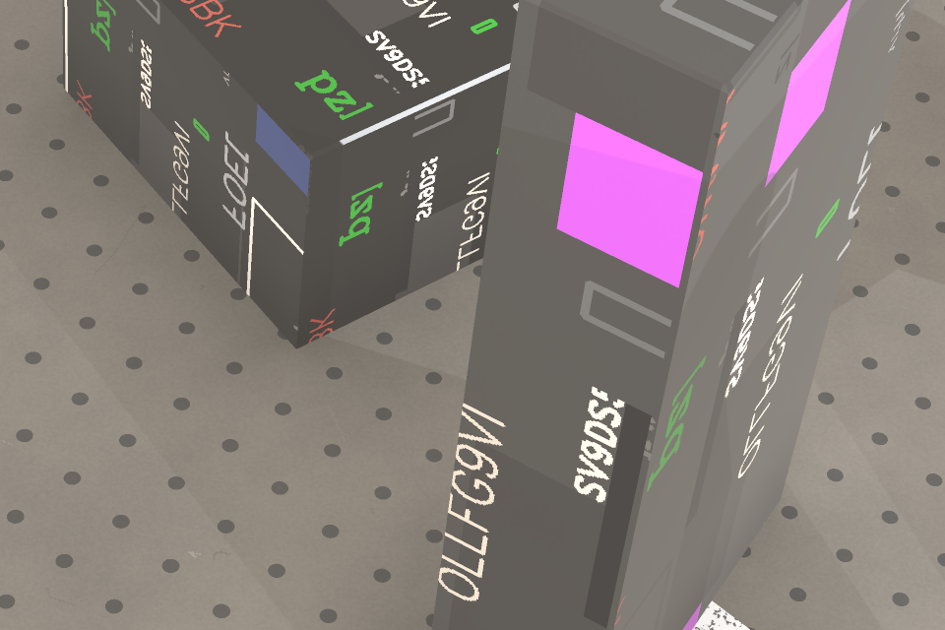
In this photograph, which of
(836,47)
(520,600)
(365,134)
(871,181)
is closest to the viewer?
(836,47)

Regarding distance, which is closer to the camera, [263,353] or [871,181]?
[263,353]

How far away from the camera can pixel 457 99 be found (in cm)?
64.2

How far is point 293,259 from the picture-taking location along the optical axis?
649mm

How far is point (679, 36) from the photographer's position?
45.9 cm

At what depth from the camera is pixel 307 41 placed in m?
0.65

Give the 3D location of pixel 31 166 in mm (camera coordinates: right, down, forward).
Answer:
(-101, -34, 698)

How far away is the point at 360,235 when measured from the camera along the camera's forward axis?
0.65 metres

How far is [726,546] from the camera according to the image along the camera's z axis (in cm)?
61.9

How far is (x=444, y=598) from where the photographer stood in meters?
0.58

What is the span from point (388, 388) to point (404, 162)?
52 millimetres

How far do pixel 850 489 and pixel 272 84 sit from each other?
152 mm

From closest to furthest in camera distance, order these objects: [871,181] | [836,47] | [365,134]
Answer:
[836,47] < [365,134] < [871,181]

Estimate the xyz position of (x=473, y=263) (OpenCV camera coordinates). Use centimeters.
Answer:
(0.0, -1.2, 69.0)

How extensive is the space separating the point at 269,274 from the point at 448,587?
0.378ft

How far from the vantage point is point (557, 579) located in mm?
553

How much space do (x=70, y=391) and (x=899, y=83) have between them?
0.731ft

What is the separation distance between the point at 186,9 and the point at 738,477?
15.8 centimetres

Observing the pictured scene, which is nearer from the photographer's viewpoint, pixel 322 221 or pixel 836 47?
pixel 836 47

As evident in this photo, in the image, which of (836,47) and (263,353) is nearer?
(836,47)

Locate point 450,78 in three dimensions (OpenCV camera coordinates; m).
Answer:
(-0.005, -0.050, 0.642)

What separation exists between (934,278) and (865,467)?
6.1cm

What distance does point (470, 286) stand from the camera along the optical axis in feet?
2.25
